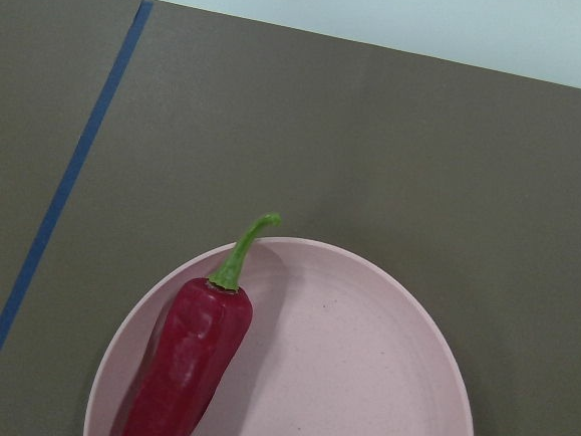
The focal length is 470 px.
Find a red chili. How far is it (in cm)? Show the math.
Location: (206, 324)
Edge pixels: (169, 312), (240, 341)
Span in the image = sqrt((240 - 169)**2 + (341 - 312)**2) = 77 px
Physical span ~ 4.1 cm
Depth = focal length * physical span / span in the image = 470 * 4.1 / 77 = 25.0 cm
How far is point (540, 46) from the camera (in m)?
0.366
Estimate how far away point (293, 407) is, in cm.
26.1
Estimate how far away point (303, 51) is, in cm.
32.1
